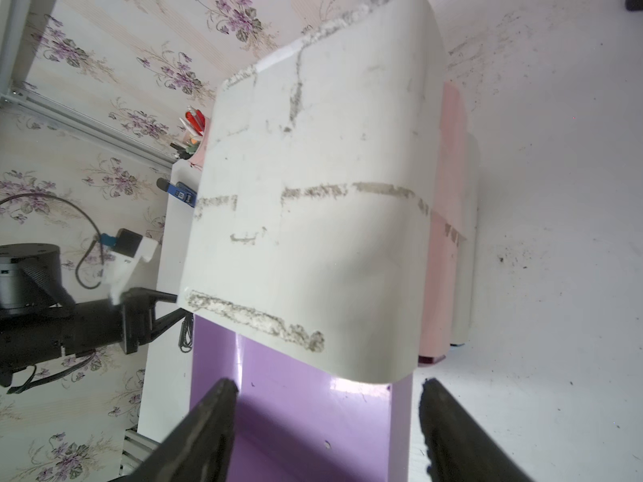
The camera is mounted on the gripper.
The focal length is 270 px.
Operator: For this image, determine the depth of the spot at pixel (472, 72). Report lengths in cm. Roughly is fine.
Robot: I'd say 35 centimeters.
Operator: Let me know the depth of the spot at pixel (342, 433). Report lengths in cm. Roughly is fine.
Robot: Estimated at 20 centimeters.
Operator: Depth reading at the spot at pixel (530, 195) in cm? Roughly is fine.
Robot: Depth: 28 centimeters.
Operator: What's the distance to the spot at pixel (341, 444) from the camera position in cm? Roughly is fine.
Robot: About 20 centimeters.
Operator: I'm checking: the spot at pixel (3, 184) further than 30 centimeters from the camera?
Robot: Yes.
